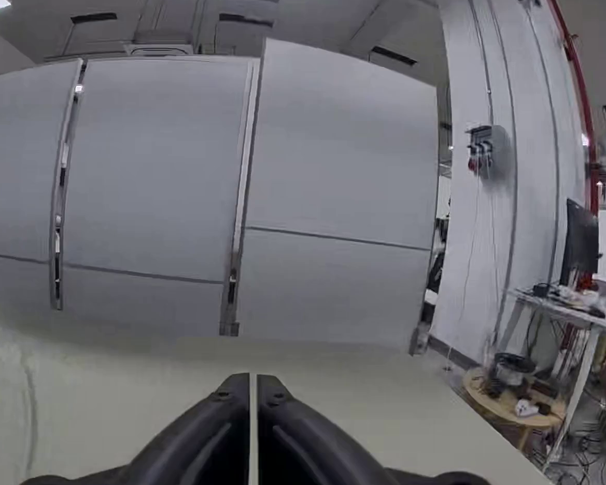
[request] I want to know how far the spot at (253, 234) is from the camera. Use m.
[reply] 1.488 m
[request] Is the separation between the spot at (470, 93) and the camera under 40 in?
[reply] no
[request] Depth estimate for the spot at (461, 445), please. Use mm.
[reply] 577 mm
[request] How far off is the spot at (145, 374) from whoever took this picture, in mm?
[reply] 700 mm
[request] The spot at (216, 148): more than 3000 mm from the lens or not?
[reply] no
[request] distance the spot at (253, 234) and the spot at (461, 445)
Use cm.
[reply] 126.5 cm
